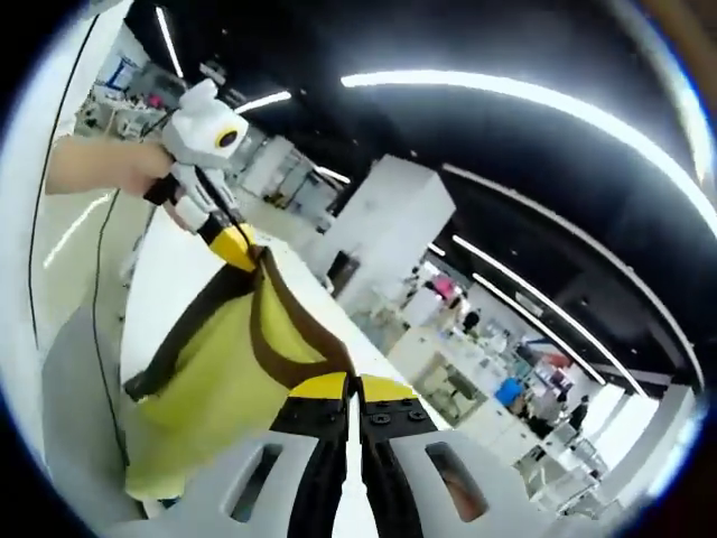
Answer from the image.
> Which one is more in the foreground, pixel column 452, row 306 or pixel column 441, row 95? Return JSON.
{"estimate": "pixel column 441, row 95"}
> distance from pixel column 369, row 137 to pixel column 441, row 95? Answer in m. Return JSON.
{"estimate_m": 1.90}
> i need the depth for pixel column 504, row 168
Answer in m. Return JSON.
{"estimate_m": 2.24}
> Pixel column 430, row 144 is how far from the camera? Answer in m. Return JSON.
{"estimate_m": 2.82}
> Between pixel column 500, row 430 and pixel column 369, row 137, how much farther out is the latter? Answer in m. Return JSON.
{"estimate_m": 2.05}
